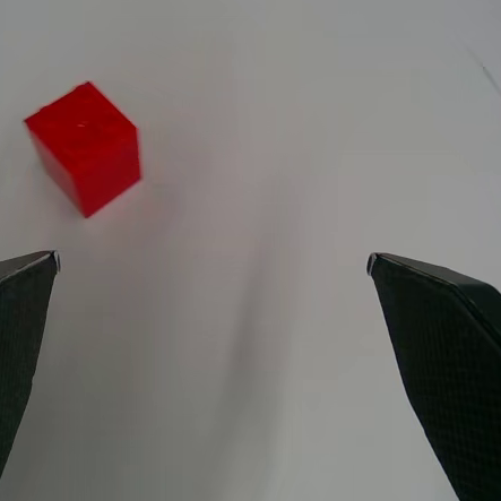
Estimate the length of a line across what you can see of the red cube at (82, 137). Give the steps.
Physical size ≈ 4.7 cm
Opposite edges: (56, 100), (122, 192)
Size in the image = √((122 − 56)² + (192 − 100)²) = 113 px
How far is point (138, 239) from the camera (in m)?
0.193
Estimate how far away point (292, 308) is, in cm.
18.2
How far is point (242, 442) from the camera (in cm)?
16.0
